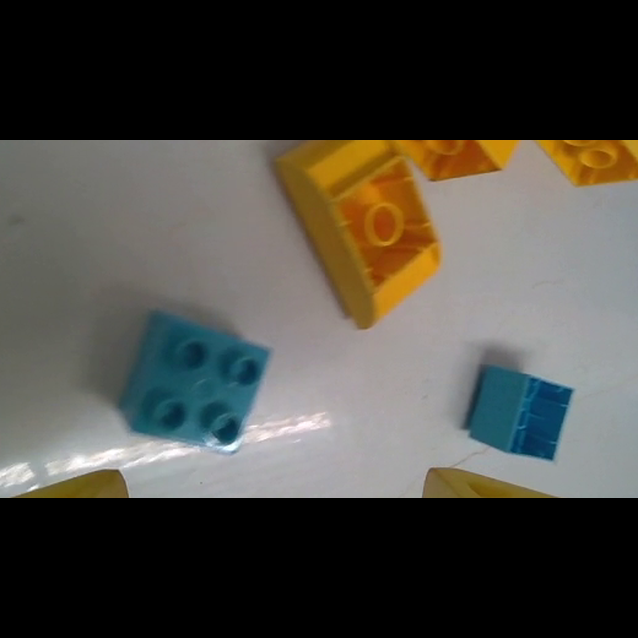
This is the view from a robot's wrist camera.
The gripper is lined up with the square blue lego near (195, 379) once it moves 21 millimeters to the left and 2 millimeters up.
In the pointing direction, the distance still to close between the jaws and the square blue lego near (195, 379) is 38 millimeters.
